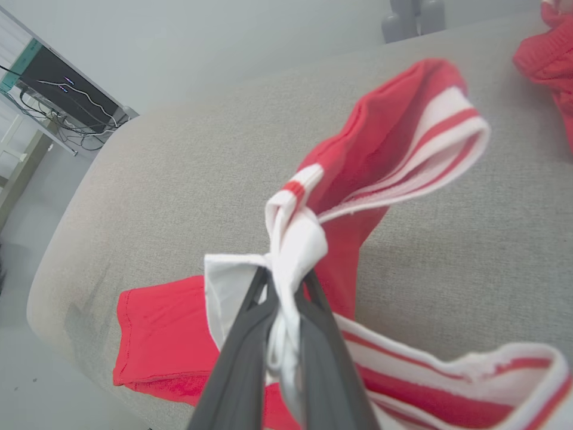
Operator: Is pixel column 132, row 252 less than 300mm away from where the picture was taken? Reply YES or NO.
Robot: NO
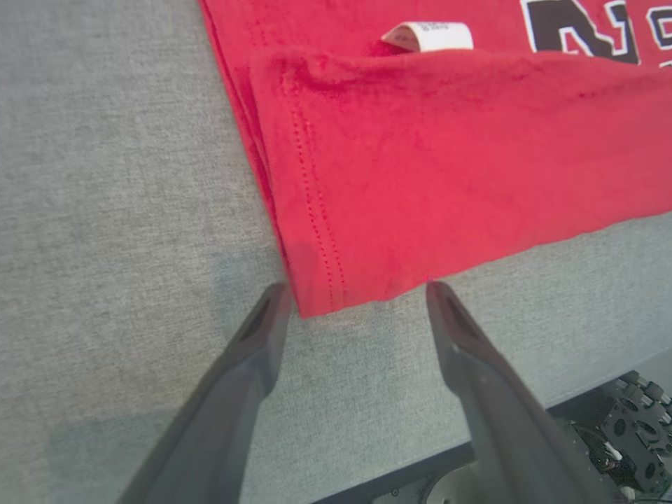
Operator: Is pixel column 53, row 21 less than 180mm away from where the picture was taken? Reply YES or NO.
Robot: YES
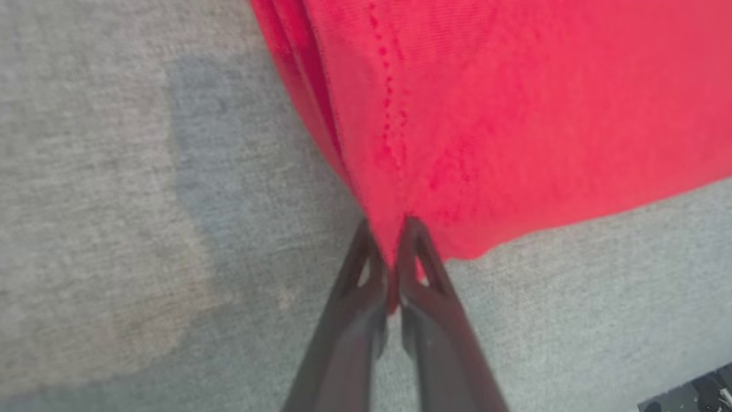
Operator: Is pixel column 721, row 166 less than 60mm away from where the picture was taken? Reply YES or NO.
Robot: NO
